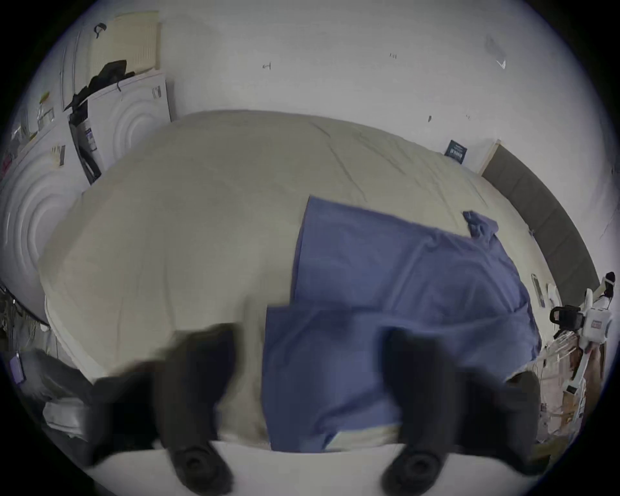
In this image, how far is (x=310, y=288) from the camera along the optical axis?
0.723ft

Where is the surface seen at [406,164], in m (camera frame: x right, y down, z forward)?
(0.322, -0.284, 0.524)

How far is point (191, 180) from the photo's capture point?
0.319 m

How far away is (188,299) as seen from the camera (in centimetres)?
18.6

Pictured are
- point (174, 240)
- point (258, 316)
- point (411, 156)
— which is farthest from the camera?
point (411, 156)

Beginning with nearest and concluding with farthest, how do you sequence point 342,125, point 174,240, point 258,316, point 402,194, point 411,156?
point 258,316 → point 174,240 → point 402,194 → point 411,156 → point 342,125

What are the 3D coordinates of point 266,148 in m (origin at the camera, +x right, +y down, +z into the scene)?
(-0.116, -0.266, 0.432)

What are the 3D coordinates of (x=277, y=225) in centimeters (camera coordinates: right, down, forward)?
(-5.0, -3.6, 27.5)

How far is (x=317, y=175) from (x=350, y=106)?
2.534 ft

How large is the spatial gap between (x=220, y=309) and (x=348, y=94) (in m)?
1.094

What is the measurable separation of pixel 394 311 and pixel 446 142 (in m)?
1.271

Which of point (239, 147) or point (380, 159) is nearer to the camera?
point (239, 147)

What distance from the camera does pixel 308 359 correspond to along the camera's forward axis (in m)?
0.163

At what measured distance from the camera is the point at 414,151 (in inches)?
26.50

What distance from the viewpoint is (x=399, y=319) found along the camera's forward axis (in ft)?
0.676

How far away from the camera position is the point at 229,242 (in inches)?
9.59

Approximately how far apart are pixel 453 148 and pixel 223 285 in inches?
57.08

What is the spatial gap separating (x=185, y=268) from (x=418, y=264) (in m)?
0.345

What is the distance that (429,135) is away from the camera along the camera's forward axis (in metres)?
0.843

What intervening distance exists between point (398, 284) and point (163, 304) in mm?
318

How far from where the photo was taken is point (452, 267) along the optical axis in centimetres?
27.5

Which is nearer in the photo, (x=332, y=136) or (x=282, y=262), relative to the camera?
(x=282, y=262)

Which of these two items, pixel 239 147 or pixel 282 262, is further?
pixel 239 147
